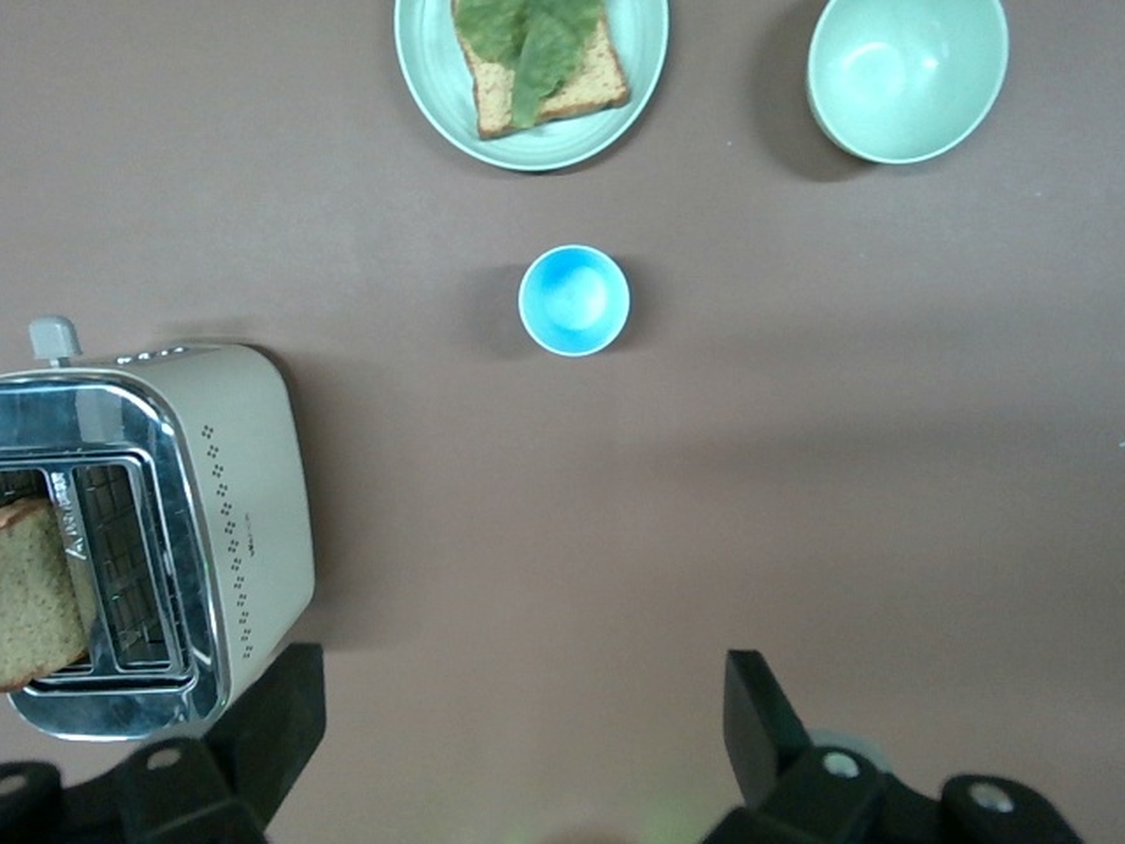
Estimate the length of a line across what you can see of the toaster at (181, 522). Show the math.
True span ≈ 17.7 cm
Edge pixels: (60, 529), (307, 516)
Span in pixels = √((307 - 60)² + (529 - 516)²) = 247 px
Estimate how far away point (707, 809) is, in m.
0.67
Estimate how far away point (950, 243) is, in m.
0.55
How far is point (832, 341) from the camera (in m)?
0.56
